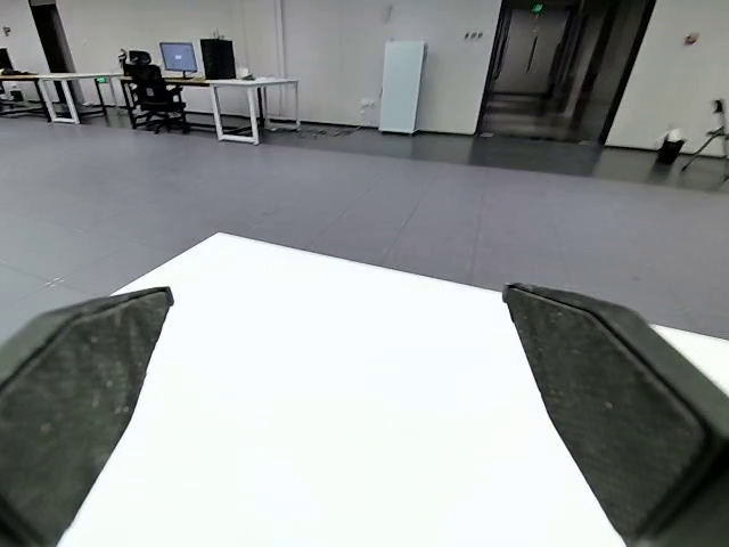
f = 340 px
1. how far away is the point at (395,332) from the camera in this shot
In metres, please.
0.395 metres
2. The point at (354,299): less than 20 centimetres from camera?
no
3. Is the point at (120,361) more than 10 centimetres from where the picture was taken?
no
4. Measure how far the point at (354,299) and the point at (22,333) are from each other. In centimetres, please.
39.6 centimetres
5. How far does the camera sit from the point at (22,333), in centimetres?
6.1 centimetres
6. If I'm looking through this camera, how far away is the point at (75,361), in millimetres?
64 millimetres
